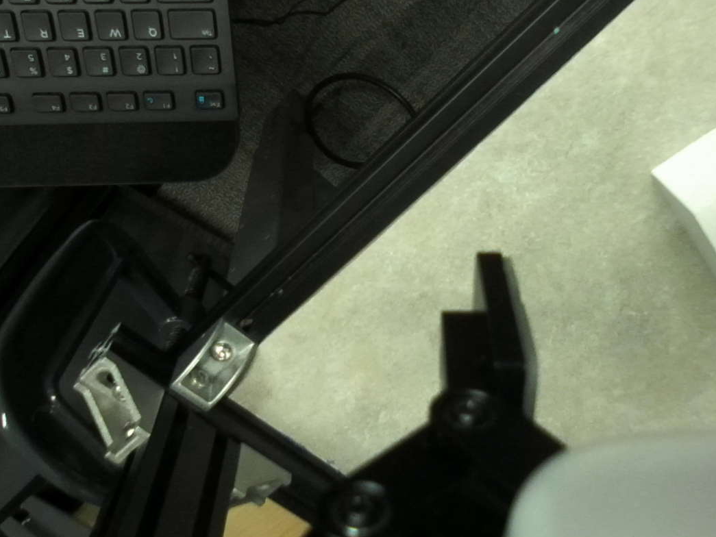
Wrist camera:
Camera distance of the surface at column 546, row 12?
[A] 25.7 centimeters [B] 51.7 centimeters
[A] 25.7 centimeters

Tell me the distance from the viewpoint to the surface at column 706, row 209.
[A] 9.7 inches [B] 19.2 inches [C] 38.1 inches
[A] 9.7 inches

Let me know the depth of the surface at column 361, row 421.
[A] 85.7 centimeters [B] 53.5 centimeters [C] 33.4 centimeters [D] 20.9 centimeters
[C] 33.4 centimeters

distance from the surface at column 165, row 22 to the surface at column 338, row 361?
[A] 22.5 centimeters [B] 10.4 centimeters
[A] 22.5 centimeters

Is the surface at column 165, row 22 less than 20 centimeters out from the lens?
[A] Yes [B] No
[B] No

